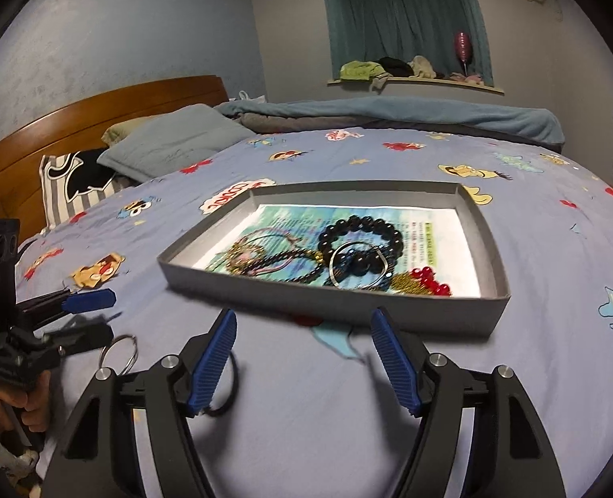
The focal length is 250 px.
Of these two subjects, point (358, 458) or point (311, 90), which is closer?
point (358, 458)

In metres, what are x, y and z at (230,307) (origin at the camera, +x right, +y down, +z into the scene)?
(-0.062, 0.047, 0.191)

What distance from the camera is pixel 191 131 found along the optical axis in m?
0.923

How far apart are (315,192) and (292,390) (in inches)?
9.99

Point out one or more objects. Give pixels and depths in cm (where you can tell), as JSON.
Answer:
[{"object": "wooden headboard", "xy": [104, 112]}, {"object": "black cord", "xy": [235, 378]}, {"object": "grey box", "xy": [344, 305], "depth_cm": 14.6}, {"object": "rolled blue blanket", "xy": [385, 112], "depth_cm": 93.3}, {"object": "black bead bracelet", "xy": [361, 224]}, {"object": "silver bangle", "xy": [337, 265]}]

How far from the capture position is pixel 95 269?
0.282 meters

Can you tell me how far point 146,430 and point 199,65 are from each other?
6.649 feet

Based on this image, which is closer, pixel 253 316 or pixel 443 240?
pixel 253 316

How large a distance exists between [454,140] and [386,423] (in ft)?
2.911

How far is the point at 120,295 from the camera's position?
0.742 ft

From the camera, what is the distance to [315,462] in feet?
0.271

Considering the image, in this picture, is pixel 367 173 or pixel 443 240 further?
pixel 367 173

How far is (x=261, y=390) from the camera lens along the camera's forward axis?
12.3 centimetres

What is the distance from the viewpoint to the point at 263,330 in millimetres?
165

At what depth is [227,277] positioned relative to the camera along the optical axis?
0.173 meters

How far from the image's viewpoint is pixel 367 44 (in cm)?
192.2

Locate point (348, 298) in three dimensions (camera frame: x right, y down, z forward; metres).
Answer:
(0.024, 0.029, 0.141)

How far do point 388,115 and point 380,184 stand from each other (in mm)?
864
